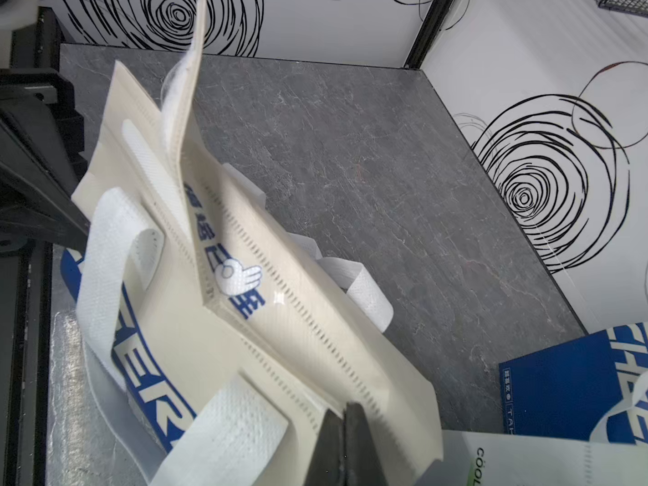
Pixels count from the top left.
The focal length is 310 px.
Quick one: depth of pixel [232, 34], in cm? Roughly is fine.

About 62 cm.

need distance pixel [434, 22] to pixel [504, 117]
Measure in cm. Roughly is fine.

It's about 28 cm.

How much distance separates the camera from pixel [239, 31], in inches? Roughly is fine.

That's 24 in.

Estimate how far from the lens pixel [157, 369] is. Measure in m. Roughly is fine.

0.13 m from the camera.

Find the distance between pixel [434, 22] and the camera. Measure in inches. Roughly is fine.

Somewhere near 28 in.

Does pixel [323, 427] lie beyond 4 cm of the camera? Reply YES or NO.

YES

